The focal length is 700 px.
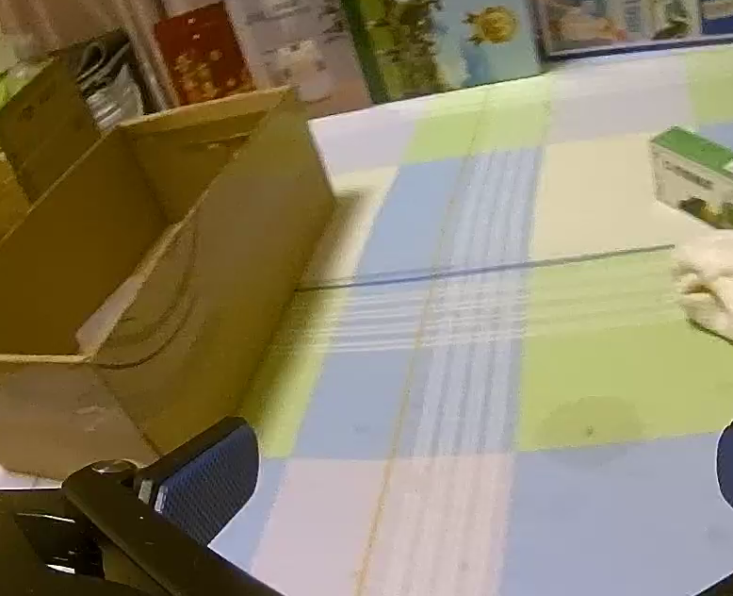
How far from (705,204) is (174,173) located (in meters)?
0.509

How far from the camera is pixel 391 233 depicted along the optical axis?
2.028ft

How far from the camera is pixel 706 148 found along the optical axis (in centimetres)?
46.7

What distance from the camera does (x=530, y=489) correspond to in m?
0.375

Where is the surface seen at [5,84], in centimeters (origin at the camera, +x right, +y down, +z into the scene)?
(-88.3, -48.2, 147.1)

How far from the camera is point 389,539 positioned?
38.1 centimetres

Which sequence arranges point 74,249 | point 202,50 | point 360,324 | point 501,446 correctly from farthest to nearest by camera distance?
point 202,50
point 74,249
point 360,324
point 501,446

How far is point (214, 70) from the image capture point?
843mm

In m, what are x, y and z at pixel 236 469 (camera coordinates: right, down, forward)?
(-0.023, 0.030, 0.119)

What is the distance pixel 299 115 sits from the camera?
2.013ft

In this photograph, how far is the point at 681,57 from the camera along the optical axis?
0.704 metres

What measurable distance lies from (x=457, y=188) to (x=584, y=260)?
0.562 ft

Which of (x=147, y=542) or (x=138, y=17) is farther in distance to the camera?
(x=138, y=17)

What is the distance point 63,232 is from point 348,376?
315 mm

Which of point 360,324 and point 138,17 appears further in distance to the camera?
point 138,17

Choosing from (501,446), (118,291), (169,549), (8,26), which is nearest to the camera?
(169,549)

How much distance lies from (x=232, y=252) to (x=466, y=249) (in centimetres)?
18.9

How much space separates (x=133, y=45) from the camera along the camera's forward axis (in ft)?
5.821

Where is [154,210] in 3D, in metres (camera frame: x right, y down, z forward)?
(-0.232, -0.091, 0.738)

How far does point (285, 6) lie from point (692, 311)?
57.5cm

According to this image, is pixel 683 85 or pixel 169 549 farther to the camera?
pixel 683 85

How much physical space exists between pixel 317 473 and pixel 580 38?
0.592m

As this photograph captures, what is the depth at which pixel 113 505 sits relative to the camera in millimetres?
84
